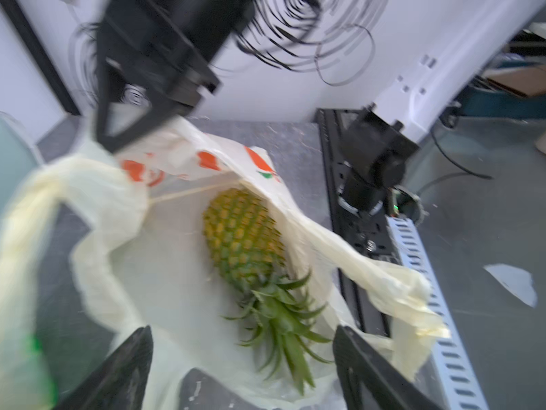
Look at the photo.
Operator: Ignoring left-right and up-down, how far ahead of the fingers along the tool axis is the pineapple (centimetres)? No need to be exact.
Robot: around 17 cm
